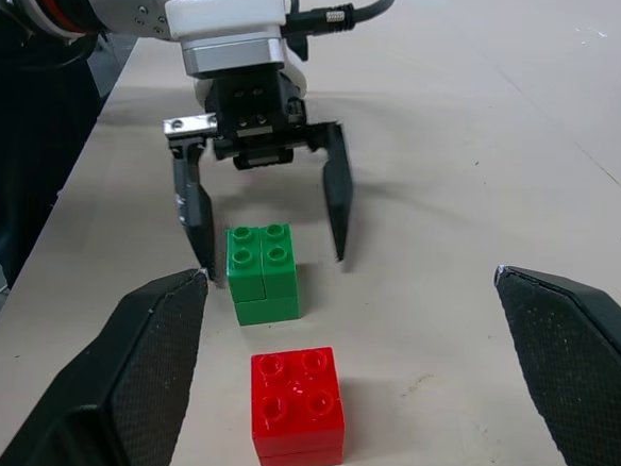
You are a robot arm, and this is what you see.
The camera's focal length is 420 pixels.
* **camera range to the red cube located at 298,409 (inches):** 5
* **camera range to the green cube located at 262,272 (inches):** 7
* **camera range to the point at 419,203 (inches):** 10
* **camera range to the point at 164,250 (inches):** 10
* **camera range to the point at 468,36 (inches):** 18
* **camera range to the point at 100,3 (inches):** 10
